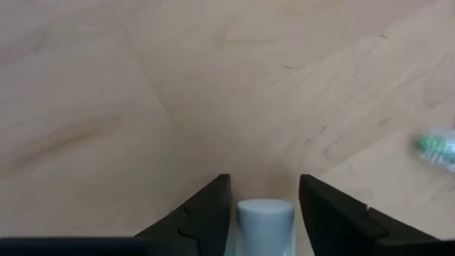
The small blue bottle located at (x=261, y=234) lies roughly 0.027 metres from the fingertips.
